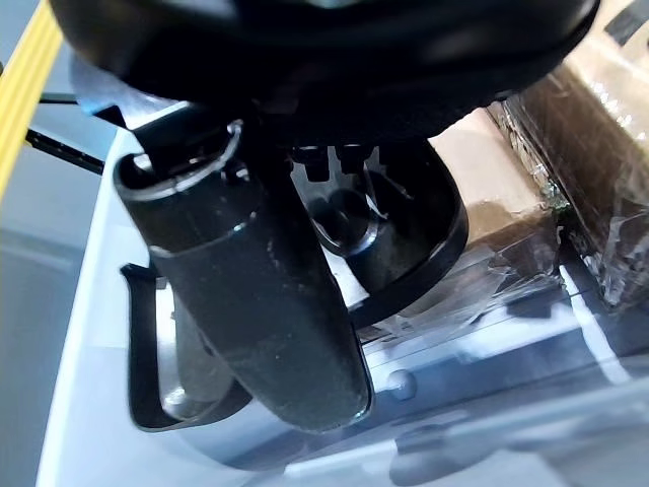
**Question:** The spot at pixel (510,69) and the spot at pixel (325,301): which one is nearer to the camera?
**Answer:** spot at pixel (510,69)

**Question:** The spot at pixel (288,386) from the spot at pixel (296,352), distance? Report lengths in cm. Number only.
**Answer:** 1

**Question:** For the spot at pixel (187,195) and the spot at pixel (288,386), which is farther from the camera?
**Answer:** spot at pixel (288,386)

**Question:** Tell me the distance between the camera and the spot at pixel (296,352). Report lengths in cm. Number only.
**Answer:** 7

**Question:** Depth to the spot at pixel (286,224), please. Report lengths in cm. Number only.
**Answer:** 6

